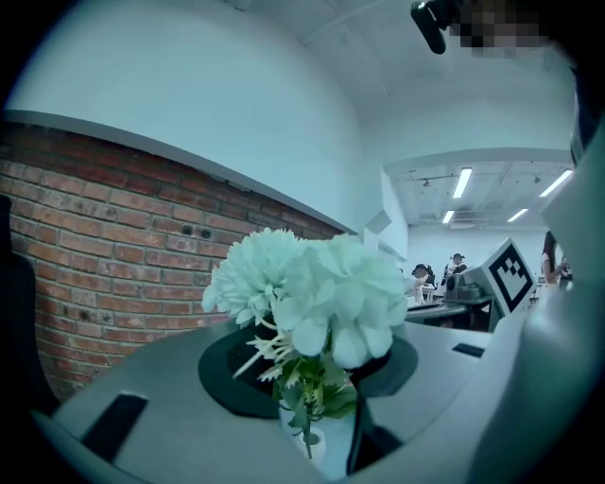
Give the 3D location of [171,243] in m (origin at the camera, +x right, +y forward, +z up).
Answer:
(-0.474, 0.401, -0.012)

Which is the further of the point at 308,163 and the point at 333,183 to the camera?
the point at 333,183

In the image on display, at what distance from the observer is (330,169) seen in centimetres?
89.6

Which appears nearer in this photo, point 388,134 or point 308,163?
point 308,163

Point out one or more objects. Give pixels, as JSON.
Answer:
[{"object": "small white vase", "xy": [319, 451]}, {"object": "stems", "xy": [305, 416]}]

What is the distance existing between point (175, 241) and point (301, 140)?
2.507 feet

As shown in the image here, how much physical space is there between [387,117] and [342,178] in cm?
114.9

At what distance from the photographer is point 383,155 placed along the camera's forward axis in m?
1.220

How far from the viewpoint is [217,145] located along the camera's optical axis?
1.287 ft

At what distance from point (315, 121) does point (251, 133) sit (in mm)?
549

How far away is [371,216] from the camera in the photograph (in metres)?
1.134

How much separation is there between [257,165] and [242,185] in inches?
4.26

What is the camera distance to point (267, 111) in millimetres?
528

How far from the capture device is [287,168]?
24.69 inches

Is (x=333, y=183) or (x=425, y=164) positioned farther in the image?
(x=425, y=164)

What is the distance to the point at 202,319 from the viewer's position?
1.514 ft

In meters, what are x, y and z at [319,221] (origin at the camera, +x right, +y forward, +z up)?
(0.103, 1.016, 0.132)

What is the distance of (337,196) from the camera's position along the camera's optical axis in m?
0.955
